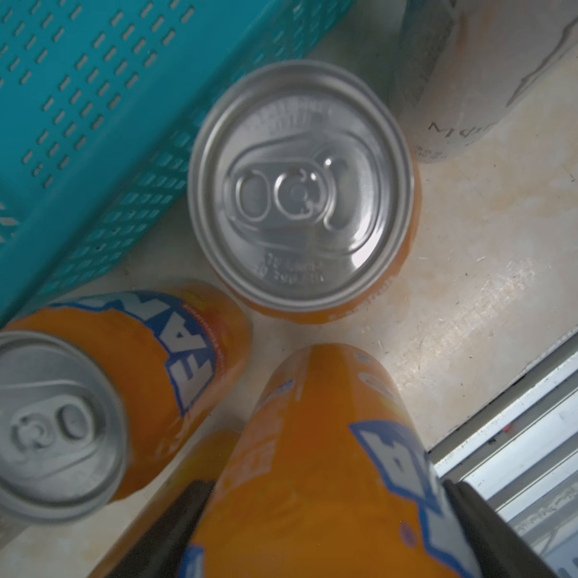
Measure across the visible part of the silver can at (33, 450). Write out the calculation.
True size ≈ 5.0 cm
Endpoints: (33, 332), (33, 522)
Apparent size = 522 - 332 = 190 px
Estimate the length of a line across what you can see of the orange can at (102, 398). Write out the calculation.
True size ≈ 5.6 cm
Endpoints: (56, 304), (145, 485)
Apparent size = sqrt((145 - 56)^2 + (485 - 304)^2) = 202 px
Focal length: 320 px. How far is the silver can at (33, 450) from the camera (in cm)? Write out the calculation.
Distance = focal length * true size / apparent size = 320 * 5.0 / 190 = 8.4 cm
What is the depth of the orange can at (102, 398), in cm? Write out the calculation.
Distance = focal length * true size / apparent size = 320 * 5.6 / 202 = 8.9 cm
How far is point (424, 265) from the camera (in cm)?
18.7
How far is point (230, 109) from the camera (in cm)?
7.2
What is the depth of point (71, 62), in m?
0.180
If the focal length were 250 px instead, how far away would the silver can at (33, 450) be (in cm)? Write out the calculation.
Distance = focal length * true size / apparent size = 250 * 5.0 / 190 = 6.6 cm
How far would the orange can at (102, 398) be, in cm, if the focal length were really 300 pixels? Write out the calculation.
Distance = focal length * true size / apparent size = 300 * 5.6 / 202 = 8.3 cm
